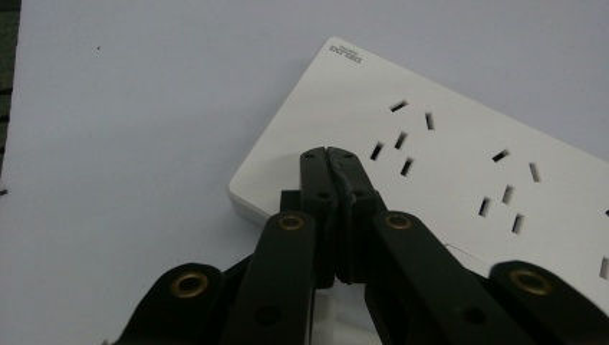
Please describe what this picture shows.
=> A black robotic gripper with closed jaws is positioned over a white object with dark slots, which rests on a pale surface.
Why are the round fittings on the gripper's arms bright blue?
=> The round fittings are not blue; they are brass-coloured.
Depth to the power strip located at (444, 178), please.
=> About 117 mm
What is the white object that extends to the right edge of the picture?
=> A power strip.
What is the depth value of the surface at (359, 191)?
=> About 81 mm
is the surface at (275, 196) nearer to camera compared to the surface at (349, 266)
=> No
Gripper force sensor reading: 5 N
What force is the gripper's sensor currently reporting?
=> 5 N.
